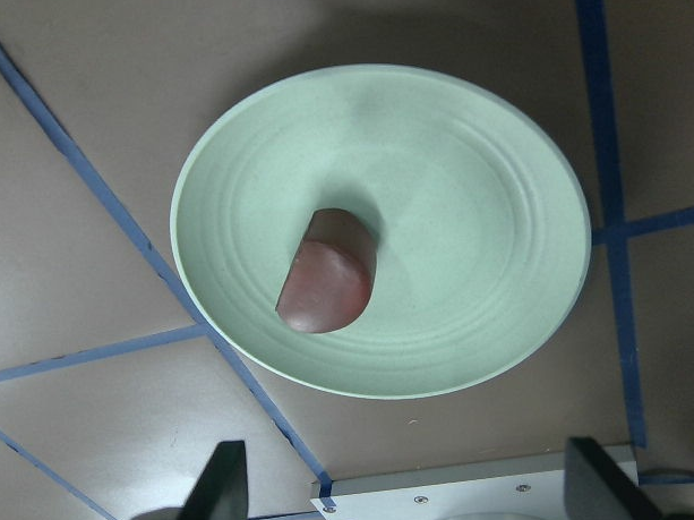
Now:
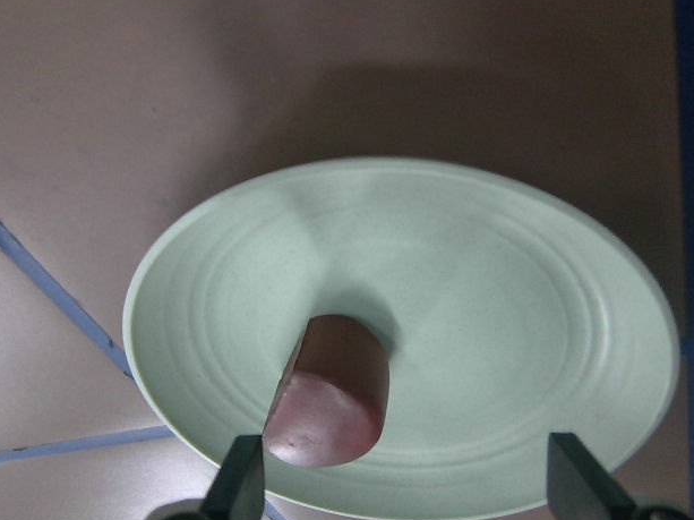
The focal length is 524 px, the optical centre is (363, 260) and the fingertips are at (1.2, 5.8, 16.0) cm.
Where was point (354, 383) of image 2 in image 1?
[350, 250]
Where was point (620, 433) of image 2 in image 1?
[555, 306]
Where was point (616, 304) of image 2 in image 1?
[546, 193]
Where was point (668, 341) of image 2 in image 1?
[584, 223]
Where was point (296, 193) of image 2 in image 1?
[307, 101]
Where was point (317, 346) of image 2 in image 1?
[321, 226]
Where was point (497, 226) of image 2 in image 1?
[456, 130]
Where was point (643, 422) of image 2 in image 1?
[569, 294]
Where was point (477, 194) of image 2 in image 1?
[440, 102]
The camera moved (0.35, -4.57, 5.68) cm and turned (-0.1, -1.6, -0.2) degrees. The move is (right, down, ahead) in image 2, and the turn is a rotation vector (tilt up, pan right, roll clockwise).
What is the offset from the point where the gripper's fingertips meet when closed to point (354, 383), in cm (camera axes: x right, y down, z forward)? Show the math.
In image 1: (350, 250)
Lens distortion: small
Corrected for the turn = (350, 250) rotated by (0.1, 1.6, 0.2) degrees = (365, 249)
Disparity in y = 249 − 383 = -134 px
Pixels from centre = 249 − 260 = -11 px
Depth = (focal length × move down − pixels from centre × move ahead) ÷ disparity = (524 × (-4.57) − (-11) × 5.68) ÷ (-134) = (-2394.68 − (-62.48)) ÷ (-134) = -2332.2 ÷ (-134) = 17.4 cm
Right of the camera = (x − centre x) × depth ÷ focal length = (354 − 363) × 17.4 ÷ 524 = -0.3 cm
Down from the camera = (y − centre y) × depth ÷ focal length = (383 − 260) × 17.4 ÷ 524 = 4.1 cm
Offset = (right, down, depth) − fingertips = (-0.3, 4.1, 17.4) − (1.2, 5.8, 16.0) = (-1.5, -1.7, 1.4) cm
If I closed now, would that point be between the fingertips? no
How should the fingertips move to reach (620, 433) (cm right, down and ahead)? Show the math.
In image 1: (555, 306)
Lens distortion: small
Corrected for the turn = (555, 306) rotated by (0.1, 1.6, 0.2) degrees = (572, 306)
Disparity in y = 306 − 433 = -127 px
Pixels from centre = 306 − 260 = 46 px
Depth = (focal length × move down − pixels from centre × move ahead) ÷ disparity = (524 × (-4.57) − 46 × 5.68) ÷ (-127) = (-2394.68 − 261.28) ÷ (-127) = -2655.96 ÷ (-127) = 20.9 cm
Right of the camera = (x − centre x) × depth ÷ focal length = (620 − 363) × 20.9 ÷ 524 = 10.3 cm
Down from the camera = (y − centre y) × depth ÷ focal length = (433 − 260) × 20.9 ÷ 524 = 6.9 cm
Offset = (right, down, depth) − fingertips = (10.3, 6.9, 20.9) − (1.2, 5.8, 16.0) = (9.1, 1.1, 4.9) cm
If I closed now, would that point be between the fingertips? no
